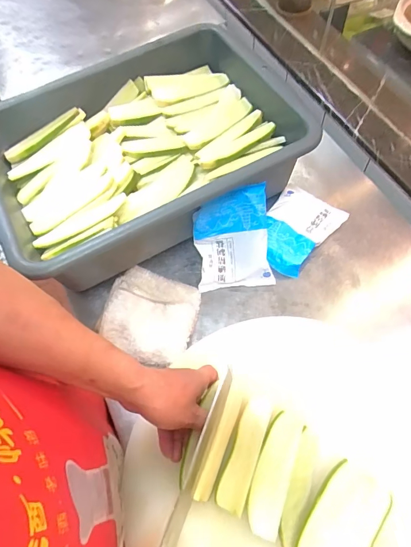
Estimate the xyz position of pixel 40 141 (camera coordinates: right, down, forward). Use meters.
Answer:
(-0.306, -0.245, 0.708)

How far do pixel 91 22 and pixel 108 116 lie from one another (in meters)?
0.542

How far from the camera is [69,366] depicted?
1.262ft

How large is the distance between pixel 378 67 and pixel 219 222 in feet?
2.236

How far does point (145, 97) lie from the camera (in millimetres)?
741

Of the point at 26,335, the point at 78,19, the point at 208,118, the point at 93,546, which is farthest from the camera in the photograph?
the point at 78,19

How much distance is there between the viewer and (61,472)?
0.951 feet

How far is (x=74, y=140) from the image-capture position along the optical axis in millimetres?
703

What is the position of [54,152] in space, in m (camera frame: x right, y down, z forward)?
(-0.277, -0.221, 0.699)

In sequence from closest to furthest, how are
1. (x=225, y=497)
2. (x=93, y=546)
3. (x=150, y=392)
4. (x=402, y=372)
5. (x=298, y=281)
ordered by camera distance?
(x=93, y=546), (x=150, y=392), (x=225, y=497), (x=402, y=372), (x=298, y=281)

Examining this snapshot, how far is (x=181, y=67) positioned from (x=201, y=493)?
2.523 ft

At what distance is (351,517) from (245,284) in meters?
0.346

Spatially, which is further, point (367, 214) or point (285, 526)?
point (367, 214)

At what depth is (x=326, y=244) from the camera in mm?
673

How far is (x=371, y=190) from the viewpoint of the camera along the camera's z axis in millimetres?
774

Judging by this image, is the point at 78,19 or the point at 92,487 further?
the point at 78,19

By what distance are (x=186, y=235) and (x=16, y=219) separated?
0.278 meters

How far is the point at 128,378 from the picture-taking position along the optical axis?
400mm

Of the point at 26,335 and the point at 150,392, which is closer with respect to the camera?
the point at 26,335

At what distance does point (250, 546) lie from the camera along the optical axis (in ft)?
1.420

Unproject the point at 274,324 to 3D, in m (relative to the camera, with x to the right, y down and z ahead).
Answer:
(0.102, 0.075, 0.568)

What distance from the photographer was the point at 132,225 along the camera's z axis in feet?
1.759

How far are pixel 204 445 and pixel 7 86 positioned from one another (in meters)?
0.975
